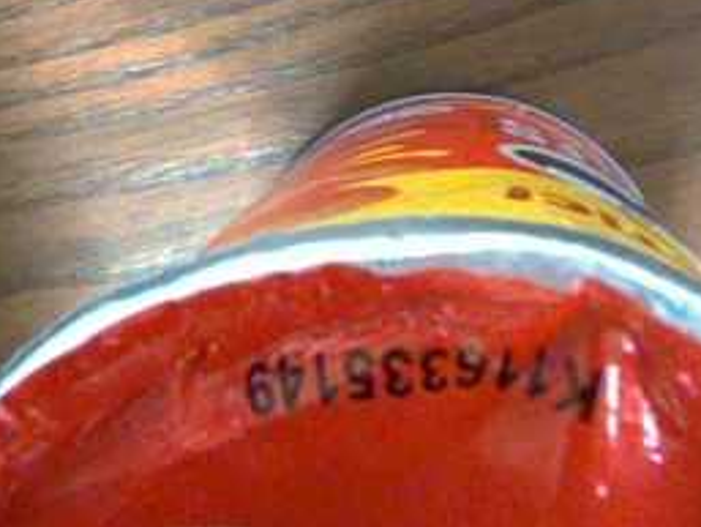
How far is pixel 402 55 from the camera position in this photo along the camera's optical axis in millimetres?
139

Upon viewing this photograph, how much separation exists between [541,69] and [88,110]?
7.6 centimetres

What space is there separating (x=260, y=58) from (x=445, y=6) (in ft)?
0.103

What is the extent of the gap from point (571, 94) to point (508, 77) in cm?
1.0

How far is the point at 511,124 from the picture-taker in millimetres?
113

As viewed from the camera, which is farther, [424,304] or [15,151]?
[15,151]

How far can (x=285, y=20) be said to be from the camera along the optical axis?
141 mm

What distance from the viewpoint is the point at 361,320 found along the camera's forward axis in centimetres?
5.2

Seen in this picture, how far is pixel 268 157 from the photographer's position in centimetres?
14.7

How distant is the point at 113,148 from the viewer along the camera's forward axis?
0.501ft

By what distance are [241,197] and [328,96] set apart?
0.023 metres

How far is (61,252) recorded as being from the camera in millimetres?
159

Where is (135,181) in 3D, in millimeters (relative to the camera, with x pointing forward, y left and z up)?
(153, 36, 14)

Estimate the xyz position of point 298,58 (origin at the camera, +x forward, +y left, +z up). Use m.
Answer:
(0.142, 0.008, 0.033)

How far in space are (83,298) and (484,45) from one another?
83 millimetres

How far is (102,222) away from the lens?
15.6cm

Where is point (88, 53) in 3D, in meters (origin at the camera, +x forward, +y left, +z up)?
(0.149, 0.043, 0.035)

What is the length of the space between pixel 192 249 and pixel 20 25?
47 mm

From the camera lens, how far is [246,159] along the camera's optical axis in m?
0.148
